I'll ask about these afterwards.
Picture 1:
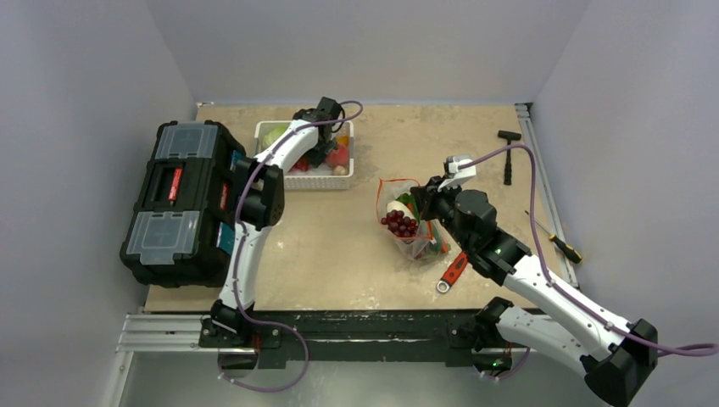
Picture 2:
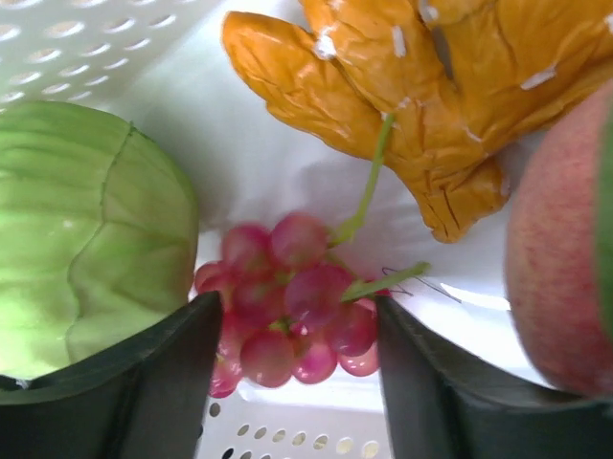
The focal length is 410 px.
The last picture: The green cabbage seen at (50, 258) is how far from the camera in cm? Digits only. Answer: 10.9
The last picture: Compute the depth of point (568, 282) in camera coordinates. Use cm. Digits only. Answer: 6.1
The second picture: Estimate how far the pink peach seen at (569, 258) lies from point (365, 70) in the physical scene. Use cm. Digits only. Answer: 6.7
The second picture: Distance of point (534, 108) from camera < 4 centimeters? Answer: nope
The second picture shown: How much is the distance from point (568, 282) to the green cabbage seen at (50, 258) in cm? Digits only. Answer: 11.7
